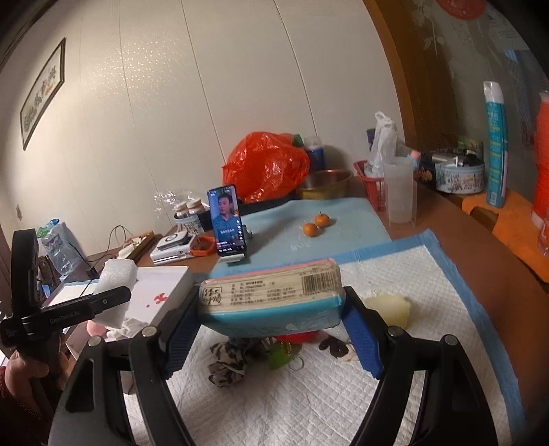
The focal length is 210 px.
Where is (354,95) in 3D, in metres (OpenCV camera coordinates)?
(0.323, -0.538, 0.663)

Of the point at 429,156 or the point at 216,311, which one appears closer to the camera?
the point at 216,311

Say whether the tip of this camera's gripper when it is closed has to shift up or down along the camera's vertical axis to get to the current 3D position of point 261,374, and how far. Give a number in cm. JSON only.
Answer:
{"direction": "down", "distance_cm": 14.4}

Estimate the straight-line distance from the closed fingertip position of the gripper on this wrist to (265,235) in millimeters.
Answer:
428

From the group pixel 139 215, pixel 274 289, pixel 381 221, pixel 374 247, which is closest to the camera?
pixel 274 289

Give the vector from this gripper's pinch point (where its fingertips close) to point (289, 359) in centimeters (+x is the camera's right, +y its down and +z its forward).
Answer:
(2.0, 12.5, 10.4)

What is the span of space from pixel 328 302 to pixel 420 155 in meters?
0.514

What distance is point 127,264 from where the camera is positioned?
219 millimetres

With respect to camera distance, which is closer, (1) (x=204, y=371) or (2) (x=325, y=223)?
(1) (x=204, y=371)

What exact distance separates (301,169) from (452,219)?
434 millimetres

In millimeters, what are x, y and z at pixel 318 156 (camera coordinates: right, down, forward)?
(164, -269, 713)

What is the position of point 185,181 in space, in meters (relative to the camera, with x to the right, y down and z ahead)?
(-0.403, -0.230, 0.898)

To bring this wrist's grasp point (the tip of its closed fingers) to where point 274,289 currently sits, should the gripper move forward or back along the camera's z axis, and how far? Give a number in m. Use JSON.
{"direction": "back", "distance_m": 0.035}

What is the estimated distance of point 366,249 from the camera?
0.379 m

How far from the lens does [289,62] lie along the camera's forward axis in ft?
2.050

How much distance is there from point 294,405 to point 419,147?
877mm

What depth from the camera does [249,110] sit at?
28.93 inches

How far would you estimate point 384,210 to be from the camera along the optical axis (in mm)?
500

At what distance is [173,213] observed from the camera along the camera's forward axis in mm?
987

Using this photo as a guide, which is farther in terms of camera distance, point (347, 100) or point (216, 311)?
point (347, 100)

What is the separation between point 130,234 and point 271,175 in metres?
0.989

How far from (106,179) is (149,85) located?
58.8 centimetres

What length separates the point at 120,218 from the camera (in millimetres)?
1026

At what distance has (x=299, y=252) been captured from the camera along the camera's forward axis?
44.8cm

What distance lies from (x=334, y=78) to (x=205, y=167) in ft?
2.157

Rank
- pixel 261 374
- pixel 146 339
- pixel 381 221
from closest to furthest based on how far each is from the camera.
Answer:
1. pixel 146 339
2. pixel 261 374
3. pixel 381 221

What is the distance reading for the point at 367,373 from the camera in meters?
0.186
